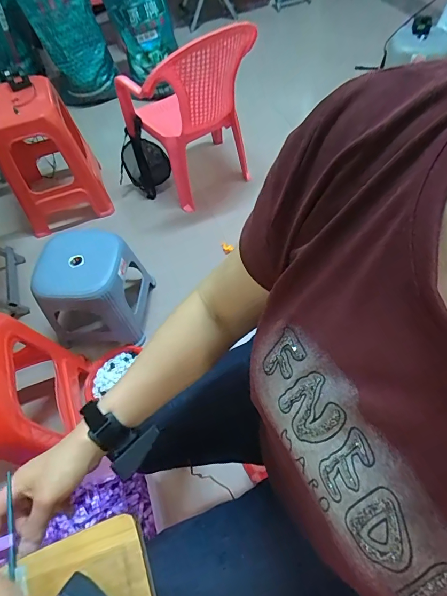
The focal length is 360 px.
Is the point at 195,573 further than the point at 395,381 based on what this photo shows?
Yes

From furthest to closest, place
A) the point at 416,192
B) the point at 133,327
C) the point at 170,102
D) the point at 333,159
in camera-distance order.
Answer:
the point at 170,102 → the point at 133,327 → the point at 333,159 → the point at 416,192

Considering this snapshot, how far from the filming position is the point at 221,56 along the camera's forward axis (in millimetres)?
1112

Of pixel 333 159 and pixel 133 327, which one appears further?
pixel 133 327

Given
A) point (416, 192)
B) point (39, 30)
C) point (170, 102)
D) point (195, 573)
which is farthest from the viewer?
point (39, 30)

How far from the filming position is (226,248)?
1.45 metres

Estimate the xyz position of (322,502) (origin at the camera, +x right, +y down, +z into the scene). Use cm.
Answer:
(7.0, 14.5, 25.8)

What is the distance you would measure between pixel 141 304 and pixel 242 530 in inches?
35.68

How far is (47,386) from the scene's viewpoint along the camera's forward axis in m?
1.24

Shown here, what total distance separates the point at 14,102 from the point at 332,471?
1.60 meters

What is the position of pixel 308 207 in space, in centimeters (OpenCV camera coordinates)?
(5.8, -6.1, 24.7)

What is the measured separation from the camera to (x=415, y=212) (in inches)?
7.49

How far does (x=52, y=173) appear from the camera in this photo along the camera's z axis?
1.88 m

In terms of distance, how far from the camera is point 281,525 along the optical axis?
46.6cm

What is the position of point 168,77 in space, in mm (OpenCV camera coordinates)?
(-165, -661, 1088)

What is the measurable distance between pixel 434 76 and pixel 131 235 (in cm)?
126.2

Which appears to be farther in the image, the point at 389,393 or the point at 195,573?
the point at 195,573

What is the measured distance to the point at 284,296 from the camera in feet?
0.92

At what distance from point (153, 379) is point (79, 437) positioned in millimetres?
105

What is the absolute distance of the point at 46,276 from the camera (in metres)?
1.05

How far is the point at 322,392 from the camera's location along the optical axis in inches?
9.71

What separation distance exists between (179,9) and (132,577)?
2783 mm

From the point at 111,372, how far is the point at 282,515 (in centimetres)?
85.7
